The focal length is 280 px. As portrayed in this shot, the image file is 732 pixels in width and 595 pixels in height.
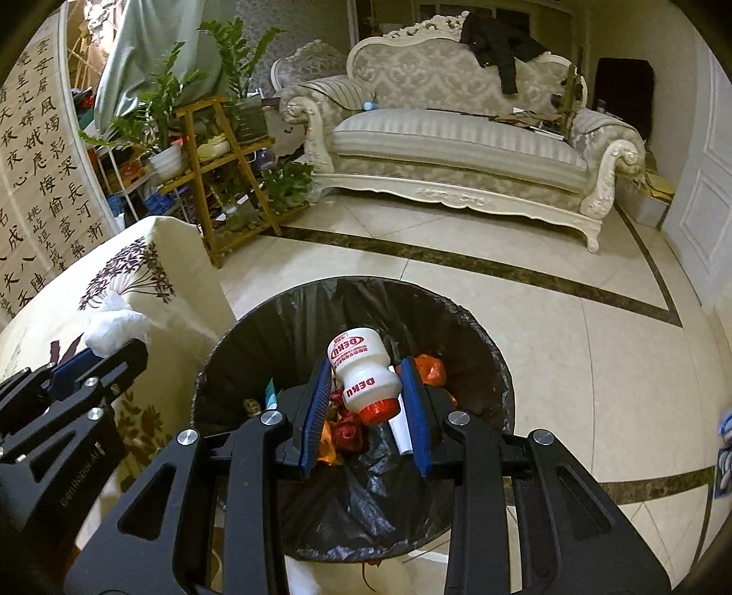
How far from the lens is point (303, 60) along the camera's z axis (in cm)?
225.0

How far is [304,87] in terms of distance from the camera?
1.129m

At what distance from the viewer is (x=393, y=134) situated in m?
1.136

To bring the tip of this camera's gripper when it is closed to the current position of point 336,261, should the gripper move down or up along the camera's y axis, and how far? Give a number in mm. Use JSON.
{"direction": "up", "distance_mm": 183}

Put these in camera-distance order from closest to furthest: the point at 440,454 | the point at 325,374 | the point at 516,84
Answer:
1. the point at 440,454
2. the point at 325,374
3. the point at 516,84

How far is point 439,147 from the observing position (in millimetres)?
1103

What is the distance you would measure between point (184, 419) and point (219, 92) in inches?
65.72

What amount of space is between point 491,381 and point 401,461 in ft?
0.325

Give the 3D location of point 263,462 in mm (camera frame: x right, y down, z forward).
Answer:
(-26, 42, 59)

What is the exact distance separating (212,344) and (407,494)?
27.6 cm

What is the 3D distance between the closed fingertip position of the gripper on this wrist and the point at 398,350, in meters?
0.188

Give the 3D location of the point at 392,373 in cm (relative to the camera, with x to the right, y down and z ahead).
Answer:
(1.0, 3.1, 11.0)

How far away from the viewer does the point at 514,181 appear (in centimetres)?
109.5

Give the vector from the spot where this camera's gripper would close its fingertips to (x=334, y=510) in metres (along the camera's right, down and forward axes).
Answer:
(-0.025, 0.122, 0.034)

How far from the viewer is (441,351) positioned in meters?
0.285

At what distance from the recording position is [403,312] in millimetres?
301

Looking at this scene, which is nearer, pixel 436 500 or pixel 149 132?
pixel 436 500

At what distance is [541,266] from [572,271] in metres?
0.171

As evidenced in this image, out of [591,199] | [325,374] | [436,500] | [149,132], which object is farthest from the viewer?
[591,199]

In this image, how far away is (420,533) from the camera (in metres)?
0.128

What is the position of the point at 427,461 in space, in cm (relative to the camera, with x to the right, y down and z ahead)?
(1.6, 4.4, 6.4)

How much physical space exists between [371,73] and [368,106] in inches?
12.95

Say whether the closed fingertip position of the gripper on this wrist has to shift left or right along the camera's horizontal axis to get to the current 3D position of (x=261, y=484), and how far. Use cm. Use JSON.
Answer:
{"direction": "left", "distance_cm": 2.5}

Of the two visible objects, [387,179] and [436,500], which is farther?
[387,179]

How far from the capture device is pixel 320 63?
8.005 feet

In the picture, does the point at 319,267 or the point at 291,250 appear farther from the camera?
the point at 291,250

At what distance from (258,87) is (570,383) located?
322.5 centimetres
